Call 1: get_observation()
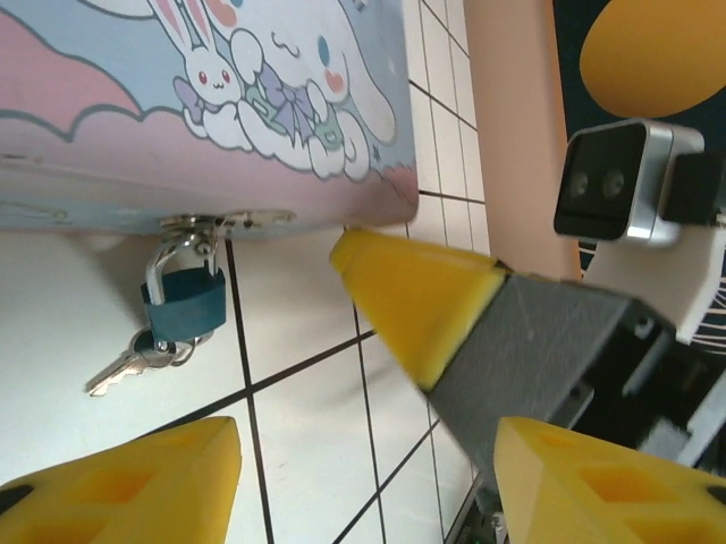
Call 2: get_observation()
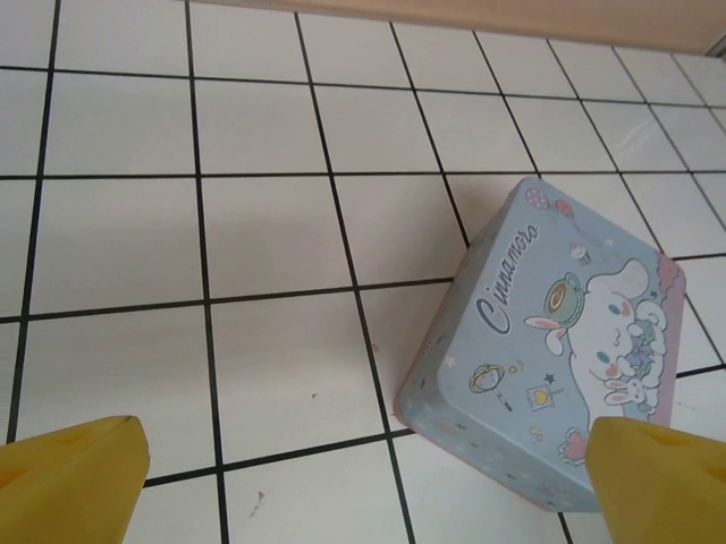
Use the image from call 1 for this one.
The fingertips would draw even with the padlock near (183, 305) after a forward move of 0.05 m.
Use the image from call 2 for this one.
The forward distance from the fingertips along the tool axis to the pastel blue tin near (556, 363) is 0.12 m.
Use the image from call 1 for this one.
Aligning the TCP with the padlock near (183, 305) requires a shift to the left.
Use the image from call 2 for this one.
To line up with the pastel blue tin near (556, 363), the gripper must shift right.
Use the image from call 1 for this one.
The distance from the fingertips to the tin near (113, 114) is 0.08 m.
